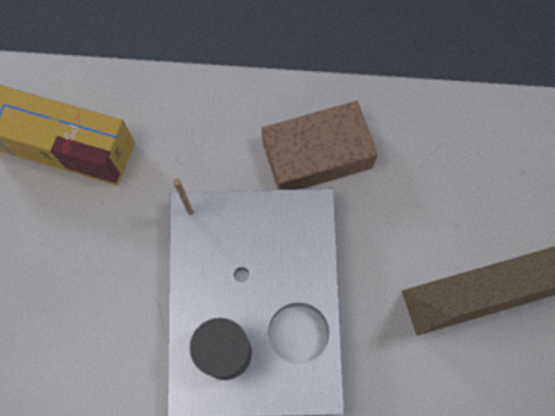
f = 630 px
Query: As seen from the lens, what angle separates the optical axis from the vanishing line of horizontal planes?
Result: Approx. 72°.
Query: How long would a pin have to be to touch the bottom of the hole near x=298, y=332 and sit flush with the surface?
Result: Approx. 1.5 centimeters.
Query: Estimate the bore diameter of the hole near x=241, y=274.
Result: Approx. 1.0 centimeters.
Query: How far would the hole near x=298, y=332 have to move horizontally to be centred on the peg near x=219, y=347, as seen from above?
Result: Approx. 4.7 centimeters.
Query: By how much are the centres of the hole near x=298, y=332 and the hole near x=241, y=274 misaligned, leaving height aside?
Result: Approx. 5.1 centimeters.
